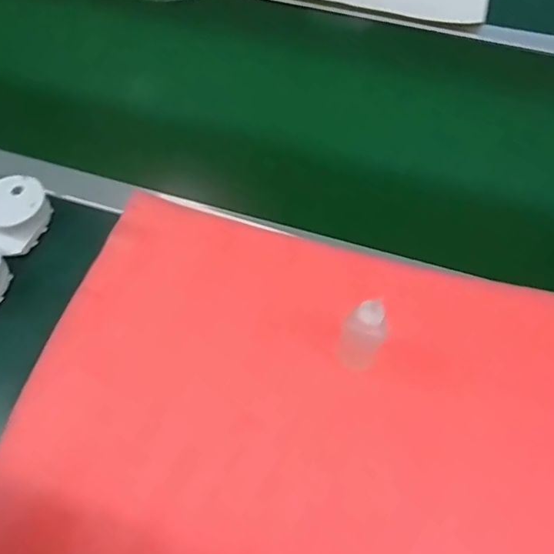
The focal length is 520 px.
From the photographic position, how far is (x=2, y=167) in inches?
23.89

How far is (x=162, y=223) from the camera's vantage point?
0.525m

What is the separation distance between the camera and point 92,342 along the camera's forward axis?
471 millimetres

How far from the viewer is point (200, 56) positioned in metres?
1.074

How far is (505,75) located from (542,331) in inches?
19.05

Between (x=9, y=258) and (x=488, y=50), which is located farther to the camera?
(x=488, y=50)

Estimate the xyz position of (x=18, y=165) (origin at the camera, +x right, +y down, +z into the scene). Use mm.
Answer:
(-300, -132, 605)

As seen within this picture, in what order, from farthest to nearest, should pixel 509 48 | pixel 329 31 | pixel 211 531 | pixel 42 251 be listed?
pixel 329 31 → pixel 509 48 → pixel 42 251 → pixel 211 531

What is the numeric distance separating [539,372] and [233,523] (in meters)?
0.286

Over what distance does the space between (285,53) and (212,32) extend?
6.11 inches

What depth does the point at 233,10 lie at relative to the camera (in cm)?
99.4

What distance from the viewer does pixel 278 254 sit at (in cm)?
51.4

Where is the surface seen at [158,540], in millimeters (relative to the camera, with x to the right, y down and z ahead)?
(-84, 185, 390)

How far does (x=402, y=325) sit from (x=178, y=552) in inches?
9.83

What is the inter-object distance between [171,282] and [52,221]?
0.523ft

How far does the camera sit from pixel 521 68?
75.8 cm

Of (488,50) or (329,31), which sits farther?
(329,31)

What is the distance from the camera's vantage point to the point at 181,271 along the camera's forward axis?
511mm

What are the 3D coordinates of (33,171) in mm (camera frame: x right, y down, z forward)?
(-289, -126, 616)

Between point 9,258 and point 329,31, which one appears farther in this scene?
point 329,31

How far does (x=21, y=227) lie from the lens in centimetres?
52.9

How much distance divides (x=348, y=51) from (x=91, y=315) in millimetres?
772

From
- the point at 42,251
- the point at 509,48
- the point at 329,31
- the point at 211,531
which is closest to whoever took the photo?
the point at 211,531
